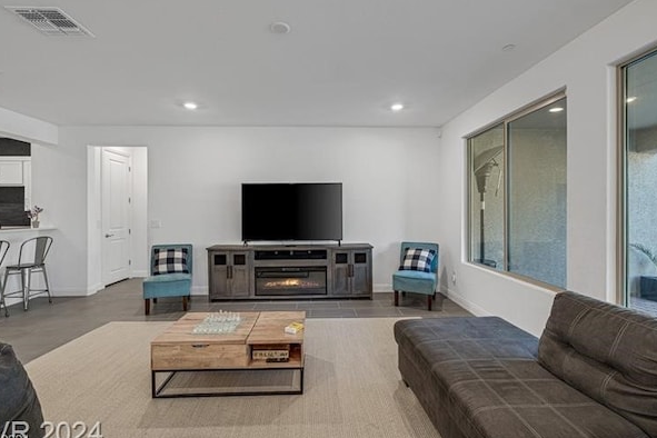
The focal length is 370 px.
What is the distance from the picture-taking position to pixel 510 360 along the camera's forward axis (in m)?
2.13

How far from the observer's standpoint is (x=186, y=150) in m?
5.85

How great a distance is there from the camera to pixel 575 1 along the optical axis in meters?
2.41

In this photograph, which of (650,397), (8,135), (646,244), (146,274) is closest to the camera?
(650,397)

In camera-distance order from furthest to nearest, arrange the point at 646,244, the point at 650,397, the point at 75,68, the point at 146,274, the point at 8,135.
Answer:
the point at 146,274 > the point at 8,135 > the point at 75,68 > the point at 646,244 > the point at 650,397

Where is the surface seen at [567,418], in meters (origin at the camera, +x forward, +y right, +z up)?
(1.55, 0.98, -0.82)

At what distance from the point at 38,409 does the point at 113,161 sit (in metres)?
6.61

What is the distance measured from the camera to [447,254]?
19.0 ft

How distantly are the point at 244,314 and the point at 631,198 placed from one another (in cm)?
313

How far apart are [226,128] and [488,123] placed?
3.83 m

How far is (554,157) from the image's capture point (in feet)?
11.4

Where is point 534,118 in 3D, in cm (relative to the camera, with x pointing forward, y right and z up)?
(374, 206, 101)

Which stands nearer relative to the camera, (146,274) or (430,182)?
(430,182)

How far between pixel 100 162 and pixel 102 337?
11.5 feet

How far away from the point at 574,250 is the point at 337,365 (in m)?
2.16

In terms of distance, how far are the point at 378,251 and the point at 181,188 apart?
3.31 m

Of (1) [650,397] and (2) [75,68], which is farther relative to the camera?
(2) [75,68]

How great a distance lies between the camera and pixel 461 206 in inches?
209

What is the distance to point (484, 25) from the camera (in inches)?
106

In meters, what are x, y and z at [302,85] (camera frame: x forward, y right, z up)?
(3.94, -0.27, 1.43)

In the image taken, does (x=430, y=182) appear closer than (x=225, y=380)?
No

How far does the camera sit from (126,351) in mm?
3518

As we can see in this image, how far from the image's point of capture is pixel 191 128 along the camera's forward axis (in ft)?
19.2
